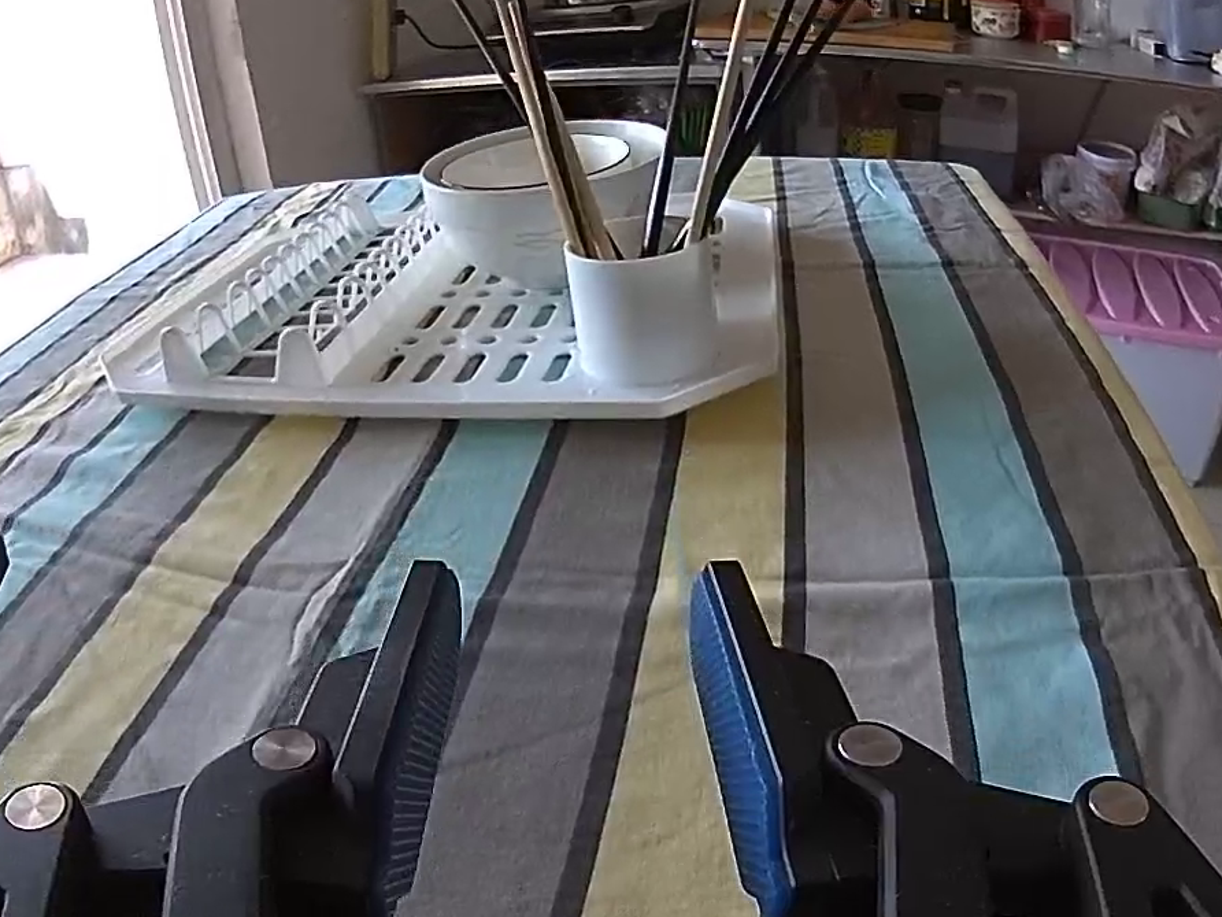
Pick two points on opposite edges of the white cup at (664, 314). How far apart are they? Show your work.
Real size ≈ 6.4 cm
Edges: (574, 320), (716, 311)
Size in the image = √((716 - 574)² + (320 - 311)²) = 142 px
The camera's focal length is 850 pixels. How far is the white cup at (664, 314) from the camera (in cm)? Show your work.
Depth = focal length · real size / size in the image = 850 · 6.4 / 142 = 38.3 cm
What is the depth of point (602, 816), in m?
0.207
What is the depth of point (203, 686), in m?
0.257
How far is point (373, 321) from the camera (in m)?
0.474
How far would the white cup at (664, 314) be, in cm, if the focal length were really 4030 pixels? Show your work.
Depth = focal length · real size / size in the image = 4030 · 6.4 / 142 = 181.6 cm
